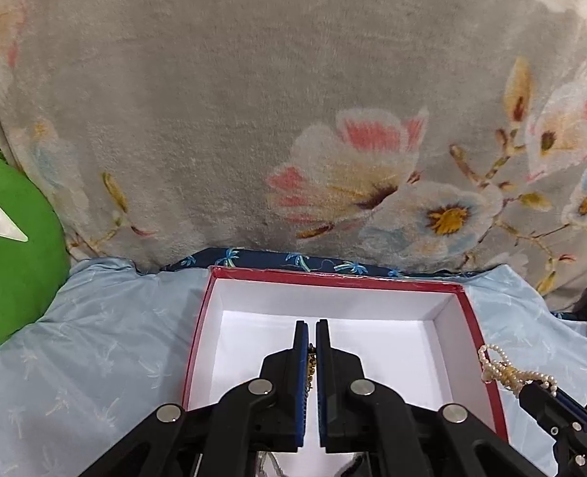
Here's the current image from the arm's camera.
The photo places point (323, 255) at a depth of 0.467 m.
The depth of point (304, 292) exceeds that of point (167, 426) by 0.305 m.
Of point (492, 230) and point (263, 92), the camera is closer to point (263, 92).
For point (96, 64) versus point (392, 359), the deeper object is point (392, 359).
